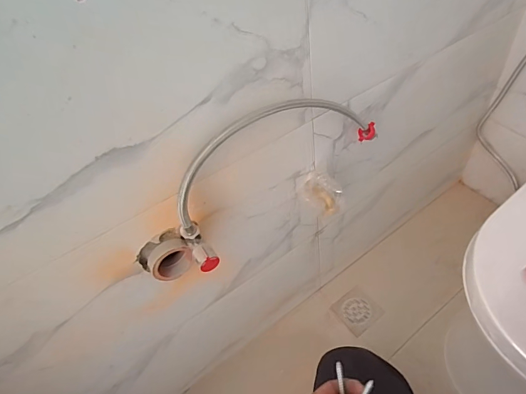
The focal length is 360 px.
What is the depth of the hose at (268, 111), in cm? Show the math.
Edges: (180, 230), (374, 123)
True size ≈ 32.1 cm
Size in pixels = √((374 − 180)² + (230 − 123)²) = 222 px
Depth = focal length × true size ÷ size in pixels = 360 × 32.1 ÷ 222 = 52.1 cm
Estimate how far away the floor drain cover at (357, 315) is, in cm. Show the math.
Edges: (342, 296), (370, 326)
True size ≈ 10.5 cm
Size in pixels = √((370 − 342)² + (326 − 296)²) = 41 px
Depth = focal length × true size ÷ size in pixels = 360 × 10.5 ÷ 41 = 92.2 cm
